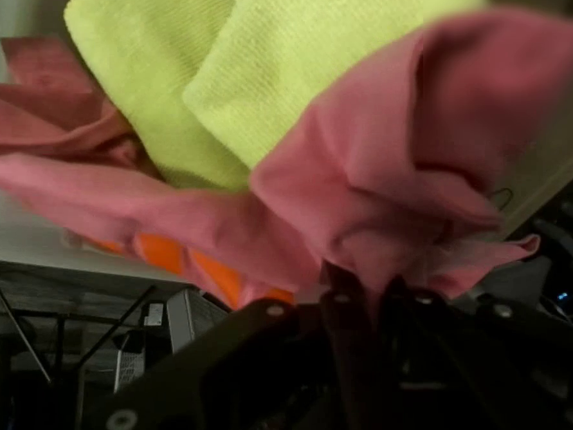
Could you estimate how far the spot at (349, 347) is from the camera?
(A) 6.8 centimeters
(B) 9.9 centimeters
B
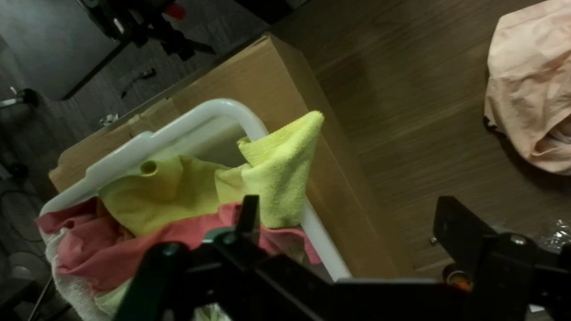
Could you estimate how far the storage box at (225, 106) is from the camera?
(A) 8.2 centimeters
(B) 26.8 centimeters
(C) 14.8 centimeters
B
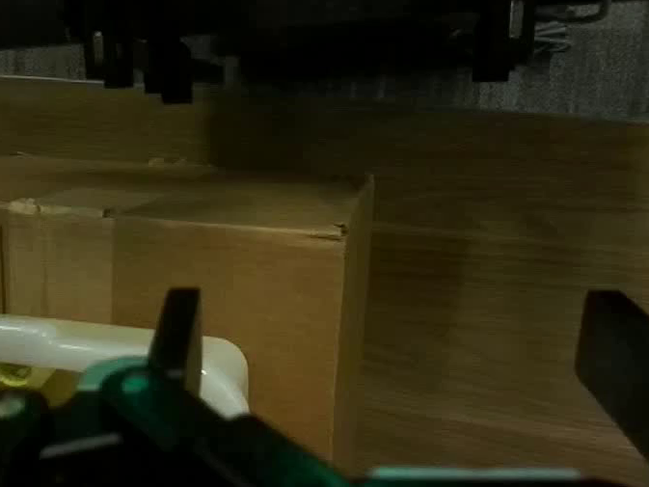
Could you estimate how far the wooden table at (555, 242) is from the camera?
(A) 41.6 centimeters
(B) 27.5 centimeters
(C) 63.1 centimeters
C
